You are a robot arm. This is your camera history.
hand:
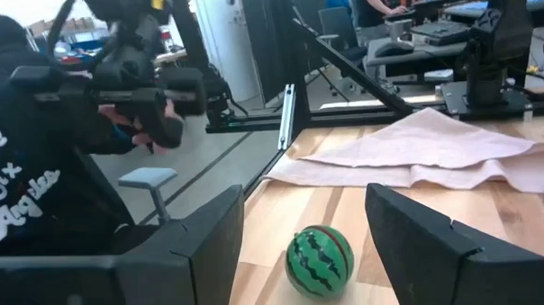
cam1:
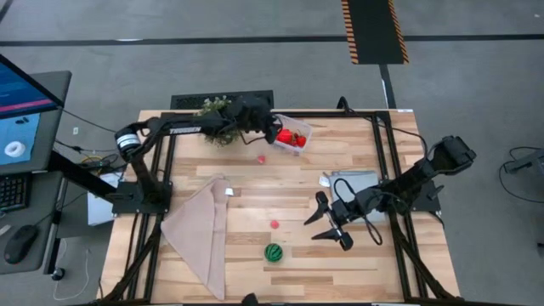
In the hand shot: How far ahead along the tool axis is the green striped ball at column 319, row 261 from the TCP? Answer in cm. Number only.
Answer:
9.8
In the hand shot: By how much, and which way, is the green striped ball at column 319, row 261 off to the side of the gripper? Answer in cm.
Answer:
2.5 to the right
